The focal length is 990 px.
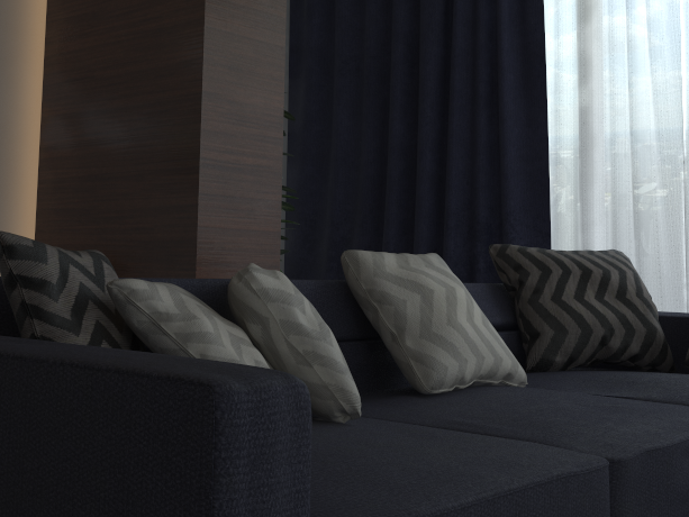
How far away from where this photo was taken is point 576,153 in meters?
4.61

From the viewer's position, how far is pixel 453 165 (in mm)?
4841

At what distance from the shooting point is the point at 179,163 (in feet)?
12.2

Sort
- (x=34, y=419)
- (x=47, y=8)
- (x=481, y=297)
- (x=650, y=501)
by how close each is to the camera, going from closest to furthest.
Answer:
(x=34, y=419) < (x=650, y=501) < (x=481, y=297) < (x=47, y=8)

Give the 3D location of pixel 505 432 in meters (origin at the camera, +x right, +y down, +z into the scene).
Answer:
(0.34, 0.36, 2.16)

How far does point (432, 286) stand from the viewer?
9.11ft

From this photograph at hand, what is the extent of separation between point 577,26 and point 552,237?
3.21ft

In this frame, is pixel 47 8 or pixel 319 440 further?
pixel 47 8

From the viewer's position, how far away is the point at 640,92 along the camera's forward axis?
14.3 ft

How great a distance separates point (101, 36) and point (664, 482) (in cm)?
290

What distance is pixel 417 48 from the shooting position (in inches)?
200

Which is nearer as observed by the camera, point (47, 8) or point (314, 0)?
point (47, 8)

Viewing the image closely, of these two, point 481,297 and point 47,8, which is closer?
point 481,297

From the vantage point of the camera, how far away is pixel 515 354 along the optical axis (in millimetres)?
3449

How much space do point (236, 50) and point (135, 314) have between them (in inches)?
84.1

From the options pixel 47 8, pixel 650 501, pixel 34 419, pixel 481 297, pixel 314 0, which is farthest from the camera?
pixel 314 0

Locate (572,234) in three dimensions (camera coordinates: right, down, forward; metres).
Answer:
(1.04, -0.12, 4.61)

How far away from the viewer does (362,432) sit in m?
2.00

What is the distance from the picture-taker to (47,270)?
1788 millimetres

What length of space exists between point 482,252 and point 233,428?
11.9ft

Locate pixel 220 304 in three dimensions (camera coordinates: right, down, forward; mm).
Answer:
(-300, 109, 2417)

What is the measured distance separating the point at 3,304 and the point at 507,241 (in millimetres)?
3072

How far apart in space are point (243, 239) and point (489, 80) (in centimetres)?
166
